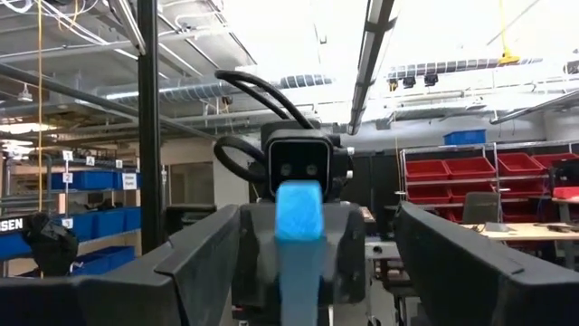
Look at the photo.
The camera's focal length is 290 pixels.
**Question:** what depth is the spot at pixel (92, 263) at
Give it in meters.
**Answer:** The spot at pixel (92, 263) is at a depth of 2.93 m.

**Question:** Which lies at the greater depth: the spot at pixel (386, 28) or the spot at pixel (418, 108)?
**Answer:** Of the spot at pixel (386, 28) and the spot at pixel (418, 108), the one farther from the camera is the spot at pixel (418, 108).

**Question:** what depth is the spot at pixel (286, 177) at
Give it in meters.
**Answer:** The image puts the spot at pixel (286, 177) at a depth of 0.21 m.

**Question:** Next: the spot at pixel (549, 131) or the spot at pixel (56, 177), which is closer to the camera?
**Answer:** In the depth comparison of the spot at pixel (549, 131) and the spot at pixel (56, 177), the closer one is the spot at pixel (56, 177).

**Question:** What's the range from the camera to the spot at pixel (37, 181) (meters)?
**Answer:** The distance between the lens and the spot at pixel (37, 181) is 3.08 m.

